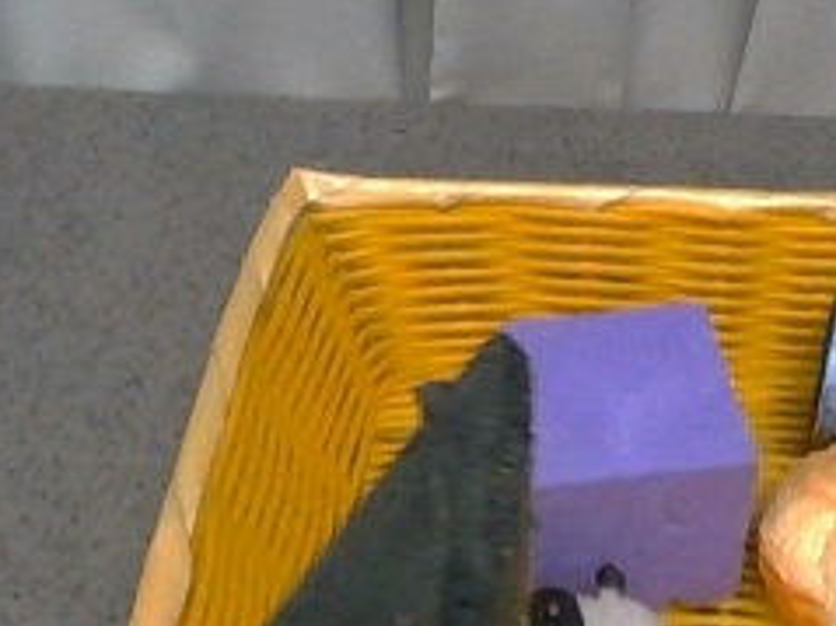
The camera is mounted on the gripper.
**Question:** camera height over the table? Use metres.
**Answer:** 0.338 m.

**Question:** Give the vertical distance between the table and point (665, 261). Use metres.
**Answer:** 0.043 m.

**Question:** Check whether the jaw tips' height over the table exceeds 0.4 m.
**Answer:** No.

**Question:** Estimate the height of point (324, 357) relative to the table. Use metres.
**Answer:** 0.032 m.

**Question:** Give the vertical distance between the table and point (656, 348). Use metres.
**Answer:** 0.069 m.

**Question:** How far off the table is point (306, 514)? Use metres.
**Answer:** 0.026 m.

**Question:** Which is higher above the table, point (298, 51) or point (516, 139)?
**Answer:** Point (298, 51).

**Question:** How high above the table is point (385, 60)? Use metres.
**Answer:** 0.020 m.

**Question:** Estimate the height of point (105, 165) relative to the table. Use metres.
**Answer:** 0.000 m.

